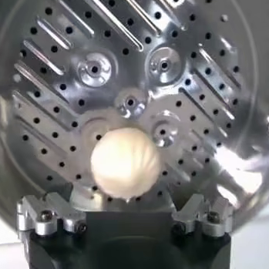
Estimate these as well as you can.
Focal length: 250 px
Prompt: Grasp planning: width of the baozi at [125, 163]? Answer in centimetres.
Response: roughly 7.4 cm

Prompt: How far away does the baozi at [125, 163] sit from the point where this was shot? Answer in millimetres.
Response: roughly 249 mm

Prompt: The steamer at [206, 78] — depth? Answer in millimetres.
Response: roughly 269 mm

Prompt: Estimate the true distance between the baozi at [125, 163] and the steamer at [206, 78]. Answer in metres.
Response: roughly 0.126 m

